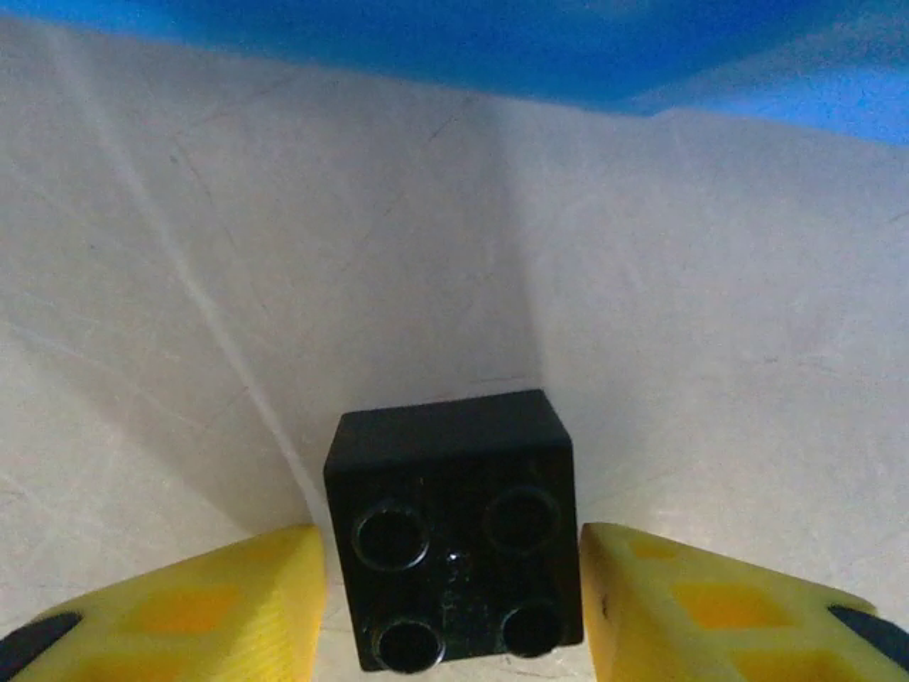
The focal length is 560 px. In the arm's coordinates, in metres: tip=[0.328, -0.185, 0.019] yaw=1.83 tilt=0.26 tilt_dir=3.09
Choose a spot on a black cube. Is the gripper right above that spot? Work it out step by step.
Black cube: pixel (455, 533)
Spot straight below the gripper: (451, 554)
Offset right in the image ≈ -0.001 m
Offset up in the image ≈ 0.015 m
Image right, in the arm's axes = (cos(yaw), sin(yaw)) = (cos(1.83), sin(1.83)) = (-0.256, 0.967)
Image up, in the arm's axes = (-sin(yaw), cos(yaw)) = (-0.967, -0.256)
Move = offset right × image right + offset up × image up = -0.001 × (-0.256, 0.967) + 0.015 × (-0.967, -0.256) = (-0.014, -0.005) m
New position = tip + move = (0.328, -0.185) + (-0.014, -0.005) = (0.314, -0.190) m
Distance to move = √((-0.014)² + (-0.005)²) = 0.015 m
Lined up (within 0.02 m)? 0.015 < 0.02, so yes
